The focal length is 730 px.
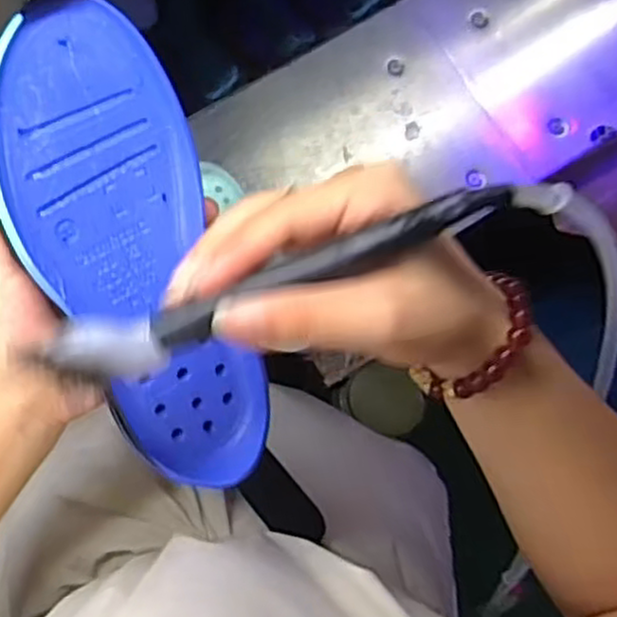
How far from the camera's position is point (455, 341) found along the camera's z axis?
0.273 metres

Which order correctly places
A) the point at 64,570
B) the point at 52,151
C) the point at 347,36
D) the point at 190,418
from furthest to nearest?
the point at 347,36 → the point at 64,570 → the point at 190,418 → the point at 52,151

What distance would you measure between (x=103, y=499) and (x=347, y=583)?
0.193 metres

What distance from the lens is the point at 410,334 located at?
26.0 cm

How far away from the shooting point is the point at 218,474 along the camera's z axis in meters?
0.341

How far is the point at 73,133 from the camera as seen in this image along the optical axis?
0.965 feet

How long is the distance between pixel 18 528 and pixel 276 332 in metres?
0.314

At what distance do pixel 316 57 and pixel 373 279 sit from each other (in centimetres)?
54.6

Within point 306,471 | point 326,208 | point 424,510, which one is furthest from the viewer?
point 424,510

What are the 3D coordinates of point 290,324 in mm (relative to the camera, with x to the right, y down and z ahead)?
(-7, 5, 247)

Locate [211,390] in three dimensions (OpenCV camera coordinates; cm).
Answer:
(-4.7, 3.9, 34.9)

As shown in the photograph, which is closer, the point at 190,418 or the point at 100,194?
the point at 100,194

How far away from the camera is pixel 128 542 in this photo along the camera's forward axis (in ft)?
1.431

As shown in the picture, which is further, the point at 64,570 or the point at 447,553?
the point at 447,553

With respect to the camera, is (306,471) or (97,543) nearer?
(97,543)

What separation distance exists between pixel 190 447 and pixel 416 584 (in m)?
0.220

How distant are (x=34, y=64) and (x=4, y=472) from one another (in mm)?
182

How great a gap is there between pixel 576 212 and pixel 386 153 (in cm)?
48.4

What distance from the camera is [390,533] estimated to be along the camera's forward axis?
1.643 ft

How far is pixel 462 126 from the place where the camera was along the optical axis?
78.3 cm

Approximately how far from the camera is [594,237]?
0.287 meters

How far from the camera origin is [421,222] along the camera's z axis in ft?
0.814

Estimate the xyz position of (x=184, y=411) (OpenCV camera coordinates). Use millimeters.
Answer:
(-60, 49, 345)
